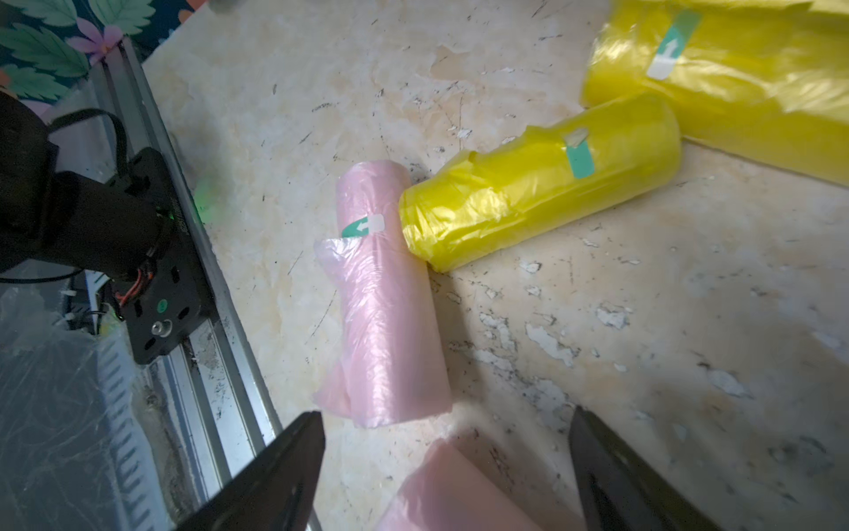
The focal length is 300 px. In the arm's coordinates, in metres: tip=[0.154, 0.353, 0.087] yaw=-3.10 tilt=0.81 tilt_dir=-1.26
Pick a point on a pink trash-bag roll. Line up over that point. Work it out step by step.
Pink trash-bag roll: pixel (384, 386)
Going straight down, the gripper lands at: (476, 400)
Offset right in the image ≈ -0.034 m
Offset up in the image ≈ 0.008 m
Image right, in the arm's axes = (cos(yaw), sin(yaw)) = (cos(-3.10), sin(-3.10)) = (-0.999, -0.042)
Image up, in the arm's axes = (-sin(yaw), cos(yaw)) = (0.042, -0.999)
Move = offset right × image right + offset up × image up = -0.034 × (-0.999, -0.042) + 0.008 × (0.042, -0.999) = (0.034, -0.007) m
Goal = tip + move = (0.154, 0.353) + (0.034, -0.007) = (0.188, 0.346) m
Length of the move = √(0.034² + (-0.007)²) = 0.035 m
Lined up to begin with (within 0.02 m)? 0.035 ≥ 0.02, so no
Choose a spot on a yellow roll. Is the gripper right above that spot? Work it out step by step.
Yellow roll: pixel (499, 196)
Going straight down, the gripper lands at: (476, 400)
Offset right in the image ≈ 0.022 m
Offset up in the image ≈ 0.089 m
Image right, in the arm's axes = (cos(yaw), sin(yaw)) = (cos(-3.10), sin(-3.10)) = (-0.999, -0.042)
Image up, in the arm's axes = (-sin(yaw), cos(yaw)) = (0.042, -0.999)
Move = offset right × image right + offset up × image up = 0.022 × (-0.999, -0.042) + 0.089 × (0.042, -0.999) = (-0.018, -0.090) m
Goal = tip + move = (0.154, 0.353) + (-0.018, -0.090) = (0.136, 0.263) m
Length of the move = √((-0.018)² + (-0.090)²) = 0.092 m
Lined up (within 0.02 m)? 0.092 ≥ 0.02, so no
